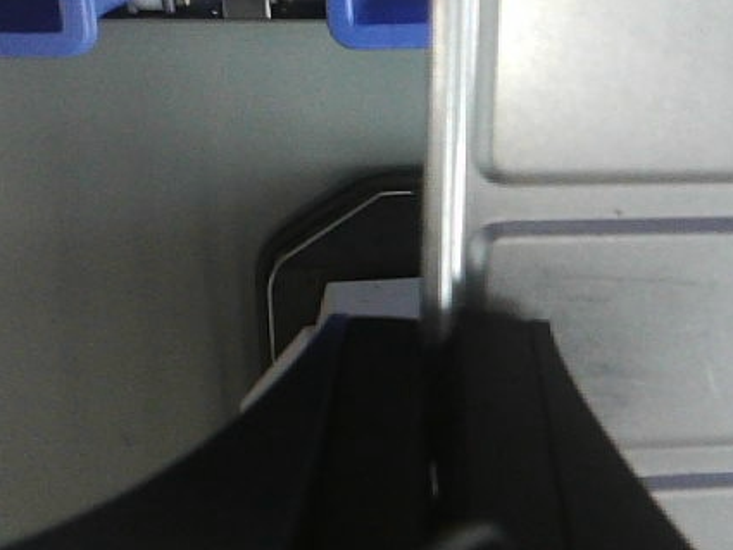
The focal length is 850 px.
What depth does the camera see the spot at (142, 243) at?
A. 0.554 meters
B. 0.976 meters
B
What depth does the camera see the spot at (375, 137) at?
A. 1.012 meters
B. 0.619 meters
A
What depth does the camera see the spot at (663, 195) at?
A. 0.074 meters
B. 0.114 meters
B
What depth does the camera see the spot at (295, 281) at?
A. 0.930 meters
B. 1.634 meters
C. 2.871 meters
A
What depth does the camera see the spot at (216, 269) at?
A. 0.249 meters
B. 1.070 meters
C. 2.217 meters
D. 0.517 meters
B
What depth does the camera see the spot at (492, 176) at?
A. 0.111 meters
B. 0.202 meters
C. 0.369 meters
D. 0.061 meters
A
